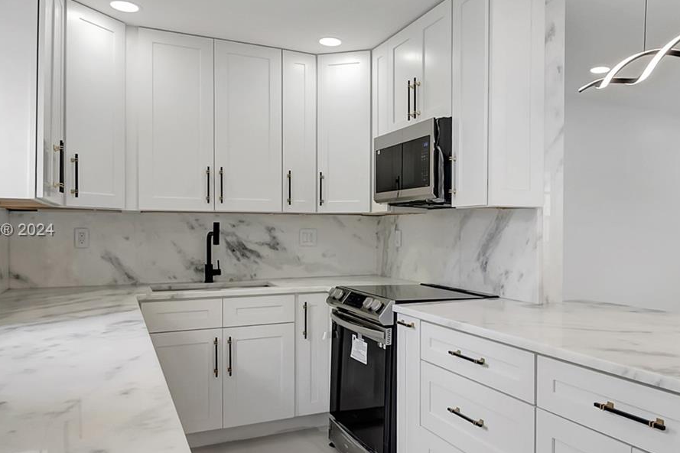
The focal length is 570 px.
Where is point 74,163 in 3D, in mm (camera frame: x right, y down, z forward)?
(-1294, -315, 3076)

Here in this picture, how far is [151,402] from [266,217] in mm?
2961

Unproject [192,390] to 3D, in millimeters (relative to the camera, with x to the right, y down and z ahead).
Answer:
(-794, 912, 3319)

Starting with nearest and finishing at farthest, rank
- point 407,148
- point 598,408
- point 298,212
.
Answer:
1. point 598,408
2. point 407,148
3. point 298,212

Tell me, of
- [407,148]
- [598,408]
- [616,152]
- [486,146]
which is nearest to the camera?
[598,408]

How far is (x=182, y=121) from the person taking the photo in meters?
3.51

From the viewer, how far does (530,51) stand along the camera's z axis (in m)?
2.55

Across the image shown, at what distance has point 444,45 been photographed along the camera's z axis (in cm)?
280

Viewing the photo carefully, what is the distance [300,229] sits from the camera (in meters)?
4.19

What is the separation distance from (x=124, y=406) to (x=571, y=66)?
3.68 metres

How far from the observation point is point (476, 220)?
10.3 ft

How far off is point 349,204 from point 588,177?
8.09 ft

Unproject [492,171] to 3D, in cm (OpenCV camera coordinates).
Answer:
(69, -25, 248)

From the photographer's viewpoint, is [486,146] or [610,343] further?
[486,146]

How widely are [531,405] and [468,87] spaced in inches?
58.2

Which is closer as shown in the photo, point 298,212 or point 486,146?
point 486,146

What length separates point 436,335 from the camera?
2413 millimetres

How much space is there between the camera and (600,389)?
154 cm

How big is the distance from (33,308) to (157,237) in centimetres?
127

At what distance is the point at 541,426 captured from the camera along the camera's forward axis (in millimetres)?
1776

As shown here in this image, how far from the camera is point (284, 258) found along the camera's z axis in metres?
4.15

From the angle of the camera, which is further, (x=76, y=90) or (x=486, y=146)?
(x=76, y=90)

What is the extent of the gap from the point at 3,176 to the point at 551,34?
91.3 inches
